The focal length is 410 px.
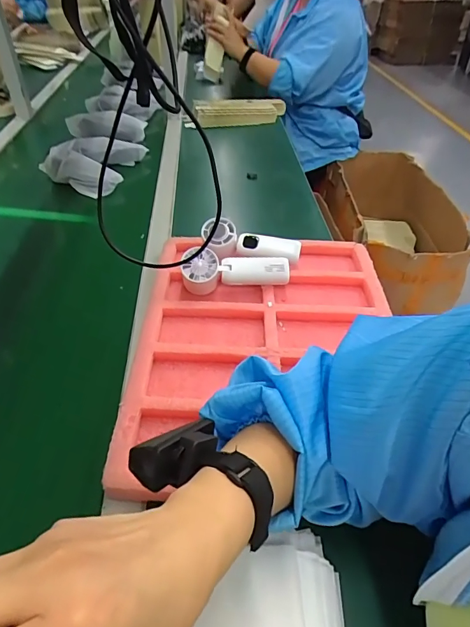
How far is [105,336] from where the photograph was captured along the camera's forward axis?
0.848 meters

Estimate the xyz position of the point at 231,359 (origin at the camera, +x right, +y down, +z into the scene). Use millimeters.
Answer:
(-4, 57, 512)

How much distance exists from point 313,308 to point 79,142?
2.214ft

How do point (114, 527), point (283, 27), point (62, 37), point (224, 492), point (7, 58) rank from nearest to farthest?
point (114, 527)
point (224, 492)
point (7, 58)
point (283, 27)
point (62, 37)

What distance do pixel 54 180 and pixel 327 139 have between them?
3.141 feet

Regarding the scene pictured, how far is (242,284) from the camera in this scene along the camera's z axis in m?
0.597

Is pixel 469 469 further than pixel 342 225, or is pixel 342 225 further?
pixel 342 225

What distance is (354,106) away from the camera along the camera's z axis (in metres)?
1.455

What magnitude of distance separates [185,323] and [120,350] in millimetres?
353

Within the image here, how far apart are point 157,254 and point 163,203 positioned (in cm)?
18.5

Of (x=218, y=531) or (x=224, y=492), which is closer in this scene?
(x=218, y=531)

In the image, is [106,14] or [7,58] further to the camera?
[106,14]

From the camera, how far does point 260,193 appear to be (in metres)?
0.927

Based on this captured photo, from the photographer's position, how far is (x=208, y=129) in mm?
1115

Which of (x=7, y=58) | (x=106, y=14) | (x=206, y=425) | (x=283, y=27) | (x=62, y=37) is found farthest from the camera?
(x=106, y=14)

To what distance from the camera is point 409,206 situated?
1.569 metres

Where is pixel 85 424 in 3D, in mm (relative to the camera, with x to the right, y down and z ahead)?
(-319, 236, 878)

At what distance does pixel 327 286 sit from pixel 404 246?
100.4 cm

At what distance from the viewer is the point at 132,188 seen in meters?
0.916

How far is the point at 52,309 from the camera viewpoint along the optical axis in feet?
2.646

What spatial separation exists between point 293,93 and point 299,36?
0.649ft

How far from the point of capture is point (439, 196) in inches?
61.25

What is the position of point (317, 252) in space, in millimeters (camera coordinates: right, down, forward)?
(138, -103, 687)
